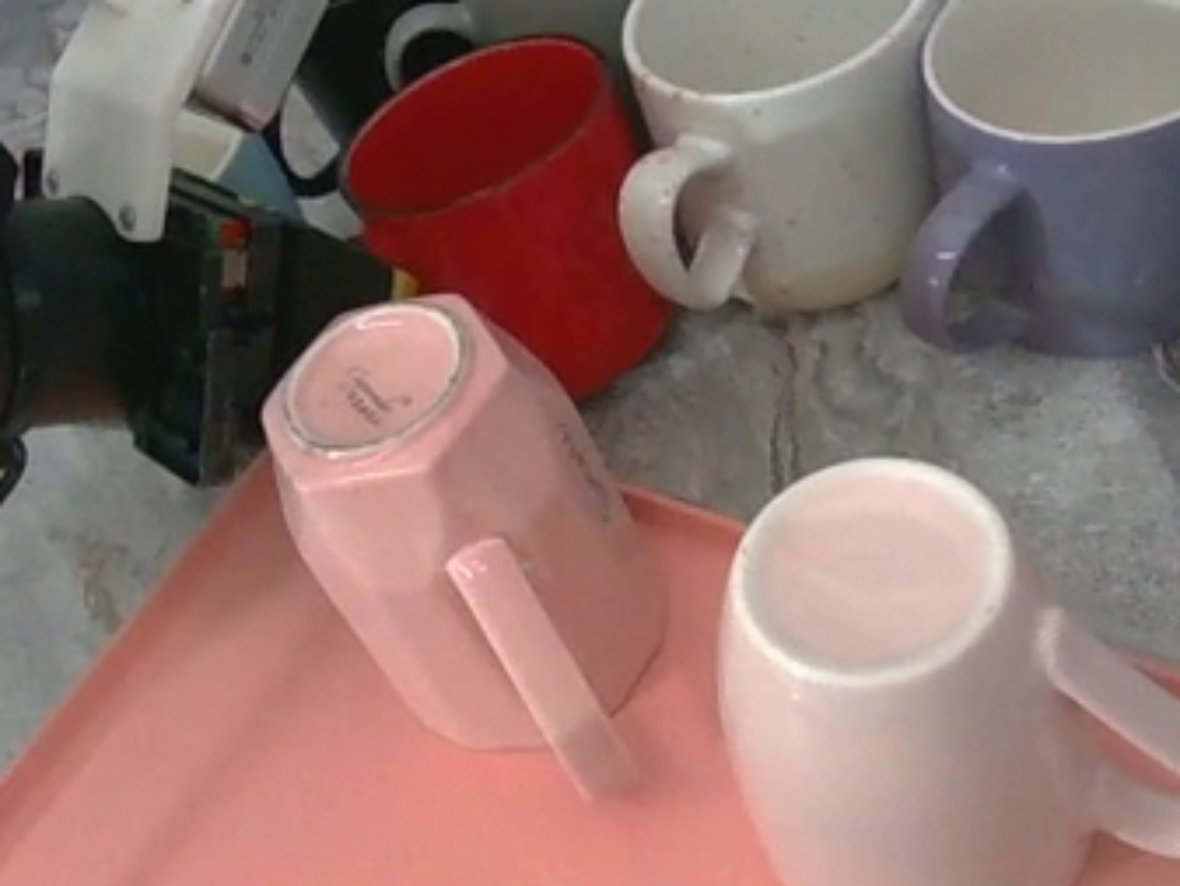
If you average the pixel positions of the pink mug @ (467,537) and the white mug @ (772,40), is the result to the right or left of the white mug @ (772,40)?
left
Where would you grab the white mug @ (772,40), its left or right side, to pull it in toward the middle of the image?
left
